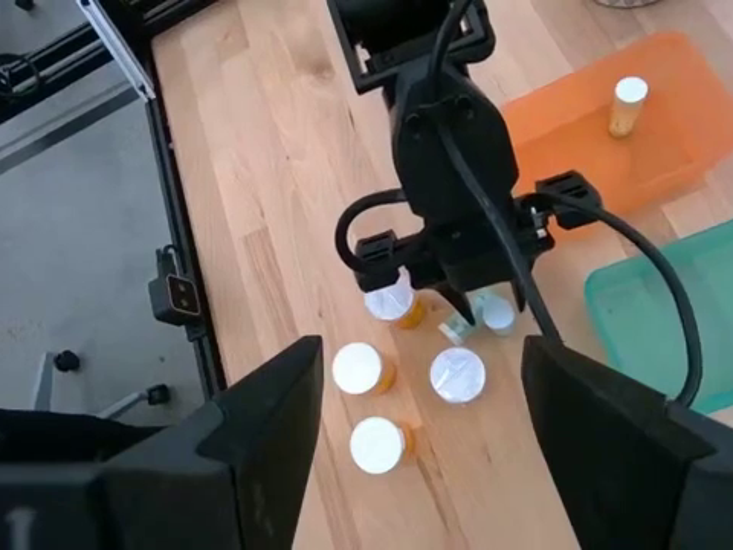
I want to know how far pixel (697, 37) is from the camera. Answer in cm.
48.6 centimetres.
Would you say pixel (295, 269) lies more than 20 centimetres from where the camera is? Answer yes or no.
Yes.
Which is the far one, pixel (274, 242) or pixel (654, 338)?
Pixel (274, 242).
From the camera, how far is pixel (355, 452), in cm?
41.6 centimetres.
